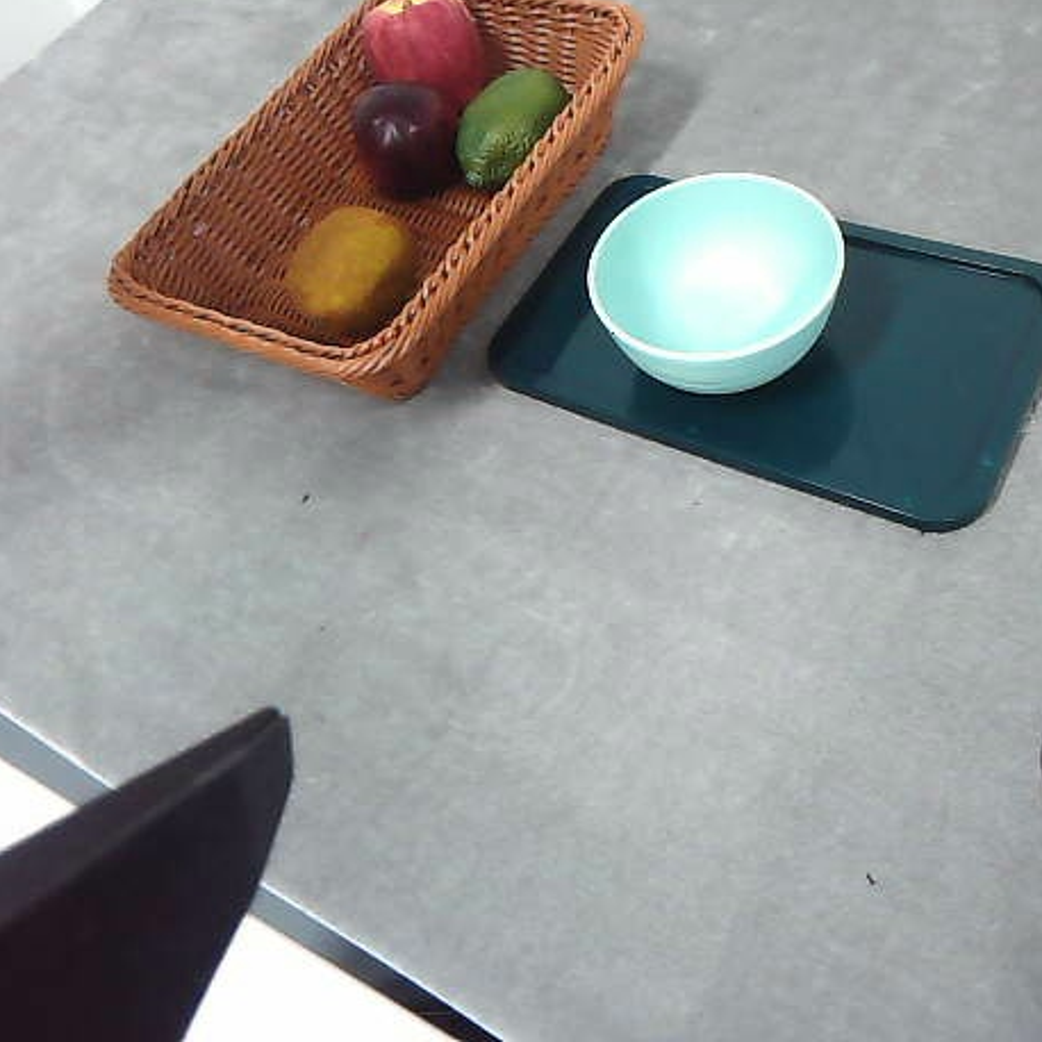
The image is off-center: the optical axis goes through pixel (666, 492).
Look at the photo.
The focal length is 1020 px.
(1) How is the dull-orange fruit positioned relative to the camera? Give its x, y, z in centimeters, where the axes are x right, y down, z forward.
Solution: [-16.1, -11.6, 52.2]
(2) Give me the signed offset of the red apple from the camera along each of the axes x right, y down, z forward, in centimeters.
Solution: [-13.7, -25.7, 59.0]
